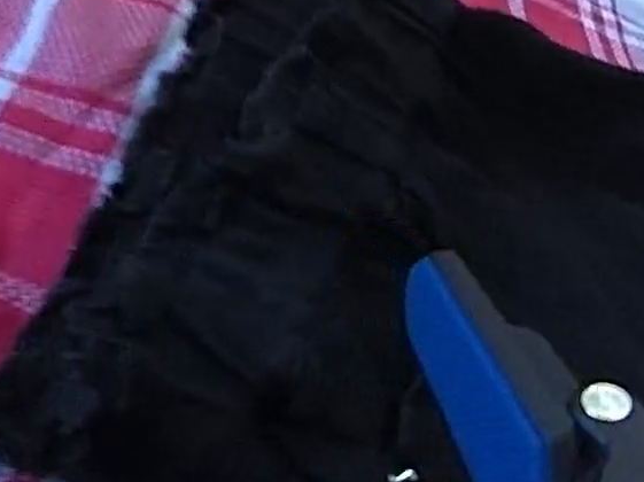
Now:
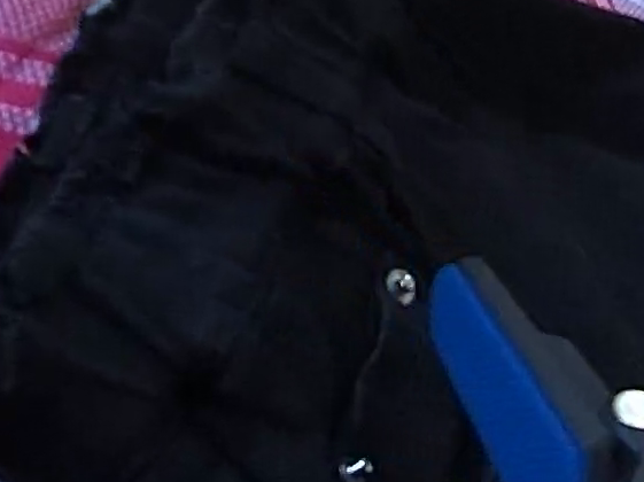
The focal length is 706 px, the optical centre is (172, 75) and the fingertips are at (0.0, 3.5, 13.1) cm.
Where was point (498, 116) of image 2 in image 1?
[524, 168]
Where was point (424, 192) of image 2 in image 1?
[460, 239]
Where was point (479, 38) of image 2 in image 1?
[509, 97]
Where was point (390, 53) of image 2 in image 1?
[431, 112]
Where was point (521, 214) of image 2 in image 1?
[543, 258]
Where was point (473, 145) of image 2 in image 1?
[501, 195]
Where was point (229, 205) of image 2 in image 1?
[293, 248]
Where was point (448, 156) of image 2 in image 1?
[480, 205]
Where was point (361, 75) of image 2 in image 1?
[405, 132]
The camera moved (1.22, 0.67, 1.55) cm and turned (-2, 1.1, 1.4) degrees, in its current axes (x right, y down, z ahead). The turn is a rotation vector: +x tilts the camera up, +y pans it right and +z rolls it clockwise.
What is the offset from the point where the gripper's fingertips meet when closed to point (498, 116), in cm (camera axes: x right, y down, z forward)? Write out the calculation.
Same point in image 1: (524, 168)
Lens distortion: too large to triangulate
Depth by eye ≈ 16.0 cm
Right of the camera ≈ 8.0 cm
Down from the camera ≈ 1.0 cm
From the fingertips = (right, down, depth) - fingertips = (8.0, 1.0, 16.0) - (0.0, 3.5, 13.1) = (8.0, -2.5, 2.9) cm
Would closing now pinch that exact spot? no
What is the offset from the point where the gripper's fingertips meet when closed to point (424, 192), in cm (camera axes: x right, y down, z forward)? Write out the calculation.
Same point in image 1: (460, 239)
Lens distortion: too large to triangulate
Depth by eye ≈ 13.7 cm
Right of the camera ≈ 5.2 cm
Down from the camera ≈ 2.4 cm
From the fingertips = (right, down, depth) - fingertips = (5.2, 2.4, 13.7) - (0.0, 3.5, 13.1) = (5.2, -1.1, 0.6) cm
Would closing now pinch that exact spot? no
